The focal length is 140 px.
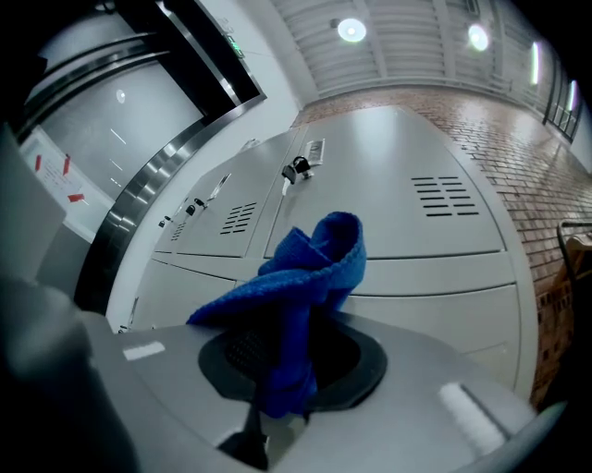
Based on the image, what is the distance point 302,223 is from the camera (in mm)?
164

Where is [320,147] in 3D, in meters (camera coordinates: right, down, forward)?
(0.048, -0.180, 0.252)

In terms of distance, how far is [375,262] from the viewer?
0.108 meters

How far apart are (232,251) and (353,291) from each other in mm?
166

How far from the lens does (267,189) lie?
0.239m

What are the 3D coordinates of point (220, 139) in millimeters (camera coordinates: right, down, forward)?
(-531, -675, 790)

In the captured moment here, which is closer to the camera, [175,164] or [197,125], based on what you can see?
[175,164]

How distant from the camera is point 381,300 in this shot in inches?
3.60

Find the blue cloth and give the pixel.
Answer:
(297,286)

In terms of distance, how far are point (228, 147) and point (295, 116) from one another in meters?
2.149

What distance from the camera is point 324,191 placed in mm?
179

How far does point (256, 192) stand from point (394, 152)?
24.0cm

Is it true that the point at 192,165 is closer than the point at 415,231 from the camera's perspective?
No

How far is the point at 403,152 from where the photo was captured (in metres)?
0.156

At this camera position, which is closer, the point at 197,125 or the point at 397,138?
the point at 397,138

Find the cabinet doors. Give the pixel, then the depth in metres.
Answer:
(415, 230), 0.105 metres

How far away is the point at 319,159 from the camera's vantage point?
227 mm

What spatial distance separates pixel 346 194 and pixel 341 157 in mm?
91

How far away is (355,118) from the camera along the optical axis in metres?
0.276
